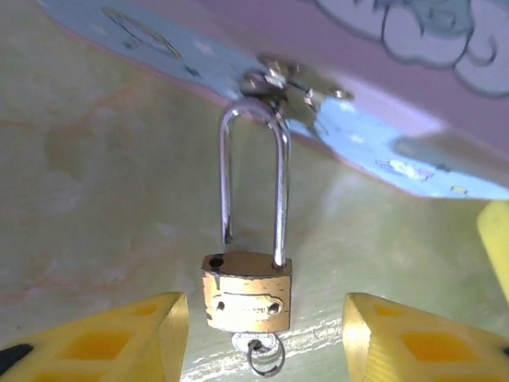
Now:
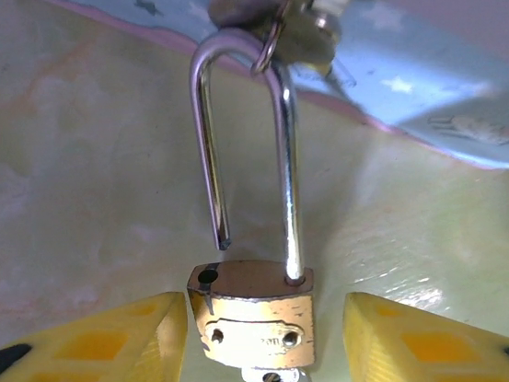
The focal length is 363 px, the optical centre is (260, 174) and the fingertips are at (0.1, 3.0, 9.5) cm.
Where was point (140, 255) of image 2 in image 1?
[161, 246]
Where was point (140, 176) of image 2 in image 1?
[166, 186]
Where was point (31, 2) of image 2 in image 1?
[94, 51]
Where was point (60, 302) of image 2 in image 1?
[98, 278]
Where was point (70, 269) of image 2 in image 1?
[107, 253]
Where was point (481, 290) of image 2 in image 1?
[412, 287]
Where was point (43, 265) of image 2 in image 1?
[87, 249]
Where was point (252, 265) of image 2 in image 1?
[248, 255]
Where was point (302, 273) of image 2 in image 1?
[285, 261]
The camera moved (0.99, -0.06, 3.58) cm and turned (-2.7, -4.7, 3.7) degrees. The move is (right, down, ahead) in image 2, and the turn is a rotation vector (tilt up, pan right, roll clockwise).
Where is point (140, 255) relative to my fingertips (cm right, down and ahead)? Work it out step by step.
Same point in image 1: (161, 246)
Lens distortion: small
Corrected for the turn = (161, 246) rotated by (2.7, 4.7, -3.7) degrees = (197, 232)
Shift in x = 197 - 140 = 57 px
Pixels from centre = 197 - 260 = -63 px
Depth = (focal length * move right - pixels from centre * move ahead) / shift = (363 * 0.99 - (-63) * 3.58) / 57 = (359.37 - (-225.54)) / 57 = 584.91 / 57 = 10.3 cm
Right of the camera = (x - centre x) * depth / focal length = (140 - 260) * 10.3 / 363 = -3.4 cm
Down from the camera = (y - centre y) * depth / focal length = (255 - 174) * 10.3 / 363 = 2.3 cm
From the fingertips = (right, down, depth) - fingertips = (-3.4, 2.3, 10.3) - (0.1, 3.0, 9.5) = (-3.5, -0.7, 0.8) cm
Is that point where the fingertips would close? maybe
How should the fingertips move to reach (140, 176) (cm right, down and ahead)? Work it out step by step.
Same point in image 1: (166, 186)
Lens distortion: small
Corrected for the turn = (166, 186) rotated by (2.7, 4.7, -3.7) degrees = (198, 174)
Shift in x = 198 - 140 = 58 px
Pixels from centre = 198 - 260 = -62 px
Depth = (focal length * move right - pixels from centre * move ahead) / shift = (363 * 0.99 - (-62) * 3.58) / 58 = (359.37 - (-221.96)) / 58 = 581.33 / 58 = 10.0 cm
Right of the camera = (x - centre x) * depth / focal length = (140 - 260) * 10.0 / 363 = -3.3 cm
Down from the camera = (y - centre y) * depth / focal length = (176 - 174) * 10.0 / 363 = 0.1 cm
From the fingertips = (right, down, depth) - fingertips = (-3.3, 0.1, 10.0) - (0.1, 3.0, 9.5) = (-3.4, -2.9, 0.5) cm
Is that point where the fingertips would close? no
